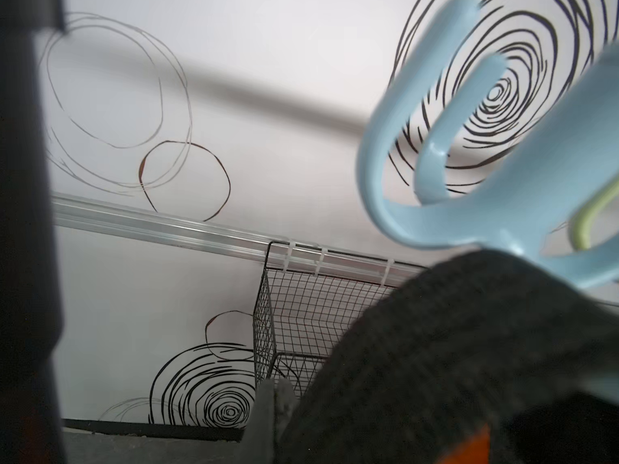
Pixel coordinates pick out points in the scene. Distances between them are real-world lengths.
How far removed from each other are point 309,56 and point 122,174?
0.277m

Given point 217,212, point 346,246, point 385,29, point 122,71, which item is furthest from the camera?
point 346,246

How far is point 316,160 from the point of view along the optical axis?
1.245 ft

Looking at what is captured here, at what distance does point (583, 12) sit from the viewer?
1.208ft

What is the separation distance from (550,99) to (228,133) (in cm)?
43.2

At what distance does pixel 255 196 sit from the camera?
0.384m

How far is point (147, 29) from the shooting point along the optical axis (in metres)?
0.277

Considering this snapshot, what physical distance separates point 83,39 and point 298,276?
0.381 metres

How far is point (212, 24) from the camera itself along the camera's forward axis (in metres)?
0.289

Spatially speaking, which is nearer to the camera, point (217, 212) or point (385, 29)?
point (385, 29)

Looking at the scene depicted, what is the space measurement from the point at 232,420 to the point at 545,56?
773 mm

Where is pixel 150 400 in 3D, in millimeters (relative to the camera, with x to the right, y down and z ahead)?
(-320, 317, 506)

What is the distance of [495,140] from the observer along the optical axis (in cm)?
42.0

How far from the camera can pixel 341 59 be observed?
1.088 feet

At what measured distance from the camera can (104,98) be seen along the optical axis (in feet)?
0.969

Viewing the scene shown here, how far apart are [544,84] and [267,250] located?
418 mm

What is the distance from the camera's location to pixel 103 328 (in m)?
0.427

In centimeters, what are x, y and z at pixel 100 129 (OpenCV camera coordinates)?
(-26.0, -12.0, 30.7)

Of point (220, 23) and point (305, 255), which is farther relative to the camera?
point (305, 255)

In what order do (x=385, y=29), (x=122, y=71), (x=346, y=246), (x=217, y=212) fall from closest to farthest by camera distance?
(x=122, y=71)
(x=385, y=29)
(x=217, y=212)
(x=346, y=246)

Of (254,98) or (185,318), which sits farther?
(185,318)

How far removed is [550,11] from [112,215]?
592 millimetres

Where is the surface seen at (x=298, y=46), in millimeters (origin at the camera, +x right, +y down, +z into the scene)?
(-14, -200, 316)
